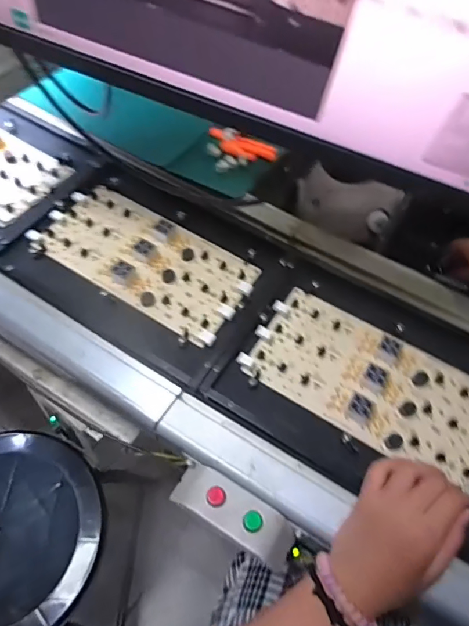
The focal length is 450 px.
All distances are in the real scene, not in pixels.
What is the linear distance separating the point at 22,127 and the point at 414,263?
24.43 inches

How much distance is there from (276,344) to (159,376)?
135mm

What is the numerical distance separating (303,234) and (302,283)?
7.7 centimetres

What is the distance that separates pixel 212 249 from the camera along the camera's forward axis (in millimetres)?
570

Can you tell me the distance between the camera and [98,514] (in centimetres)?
69.1

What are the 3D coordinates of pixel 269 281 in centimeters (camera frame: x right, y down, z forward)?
(4.3, -3.8, 55.2)

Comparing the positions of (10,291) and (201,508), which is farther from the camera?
(10,291)

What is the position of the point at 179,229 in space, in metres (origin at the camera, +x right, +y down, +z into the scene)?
(-0.071, -0.107, 0.574)

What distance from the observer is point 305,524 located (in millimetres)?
407

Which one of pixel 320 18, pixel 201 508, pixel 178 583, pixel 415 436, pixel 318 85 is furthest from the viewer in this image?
pixel 178 583

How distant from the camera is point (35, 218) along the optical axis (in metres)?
0.576

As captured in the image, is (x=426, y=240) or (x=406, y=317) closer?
(x=406, y=317)

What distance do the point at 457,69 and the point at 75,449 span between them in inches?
28.09

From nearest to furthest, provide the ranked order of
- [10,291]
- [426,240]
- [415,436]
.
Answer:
[415,436] < [10,291] < [426,240]

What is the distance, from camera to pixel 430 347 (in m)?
0.506

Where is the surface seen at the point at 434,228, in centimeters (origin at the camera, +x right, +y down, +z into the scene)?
(28.8, -12.2, 64.4)

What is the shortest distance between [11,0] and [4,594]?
70.8cm

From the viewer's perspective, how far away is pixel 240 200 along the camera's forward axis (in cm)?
60.3

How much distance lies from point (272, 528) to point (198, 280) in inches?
11.23

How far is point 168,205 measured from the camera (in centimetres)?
59.3

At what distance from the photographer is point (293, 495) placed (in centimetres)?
41.7

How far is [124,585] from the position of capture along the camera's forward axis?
0.905 meters

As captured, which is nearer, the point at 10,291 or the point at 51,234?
the point at 10,291
